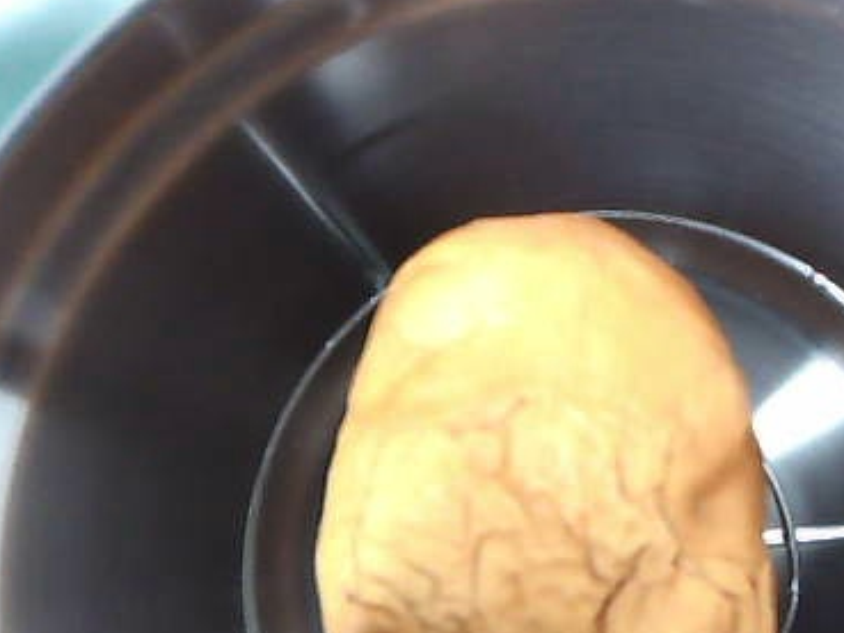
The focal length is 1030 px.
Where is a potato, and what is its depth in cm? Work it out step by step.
Pixel: (540, 561)
Opposite edges: (321, 596), (771, 596)
Size in the image = 771 - 321 = 450 px
Actual size ≈ 4.3 cm
Distance from the camera = focal length × actual size / size in the image = 1030 × 4.3 / 450 = 9.8 cm
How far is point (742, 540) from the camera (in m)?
0.100
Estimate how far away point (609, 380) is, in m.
0.096
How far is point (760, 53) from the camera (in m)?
0.130
